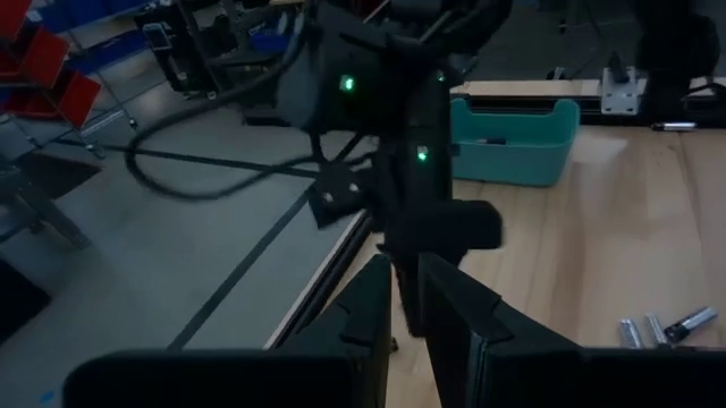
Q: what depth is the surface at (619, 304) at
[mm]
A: Close to 377 mm.
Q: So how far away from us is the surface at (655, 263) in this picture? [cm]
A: Somewhere near 40.4 cm.
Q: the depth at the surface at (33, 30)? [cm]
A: About 266.6 cm from the camera.
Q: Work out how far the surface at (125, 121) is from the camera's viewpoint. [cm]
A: Approximately 356.4 cm.
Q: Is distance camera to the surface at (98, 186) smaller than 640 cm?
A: yep
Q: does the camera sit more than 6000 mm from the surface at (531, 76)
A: nope
